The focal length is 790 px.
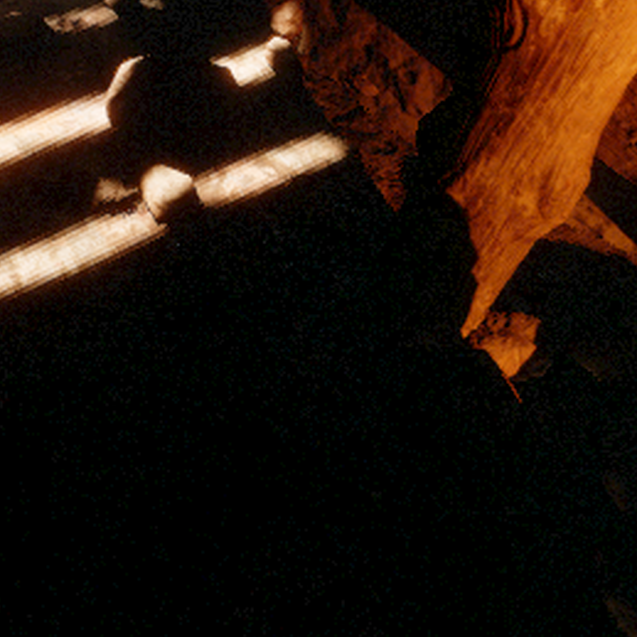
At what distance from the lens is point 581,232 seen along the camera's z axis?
9.34 feet

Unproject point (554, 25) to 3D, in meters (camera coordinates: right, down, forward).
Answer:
(0.46, -0.58, 1.47)

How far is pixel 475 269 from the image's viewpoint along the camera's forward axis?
6.73ft

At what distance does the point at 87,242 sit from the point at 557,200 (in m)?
1.30

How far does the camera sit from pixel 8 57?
251cm

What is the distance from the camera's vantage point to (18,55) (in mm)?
2525

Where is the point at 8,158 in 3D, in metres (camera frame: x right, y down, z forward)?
(-0.93, -0.49, 2.36)

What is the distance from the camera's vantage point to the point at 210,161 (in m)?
2.57

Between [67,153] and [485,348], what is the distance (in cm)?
140

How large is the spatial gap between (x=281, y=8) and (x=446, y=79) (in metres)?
0.73

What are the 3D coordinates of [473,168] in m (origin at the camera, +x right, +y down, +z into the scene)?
(0.36, -0.36, 1.81)

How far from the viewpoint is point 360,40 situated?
2.86 meters

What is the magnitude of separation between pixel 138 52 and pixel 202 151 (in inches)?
20.2

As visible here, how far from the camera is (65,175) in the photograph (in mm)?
2306

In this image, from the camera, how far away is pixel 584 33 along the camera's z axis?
1.48m

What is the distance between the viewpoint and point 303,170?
267 centimetres
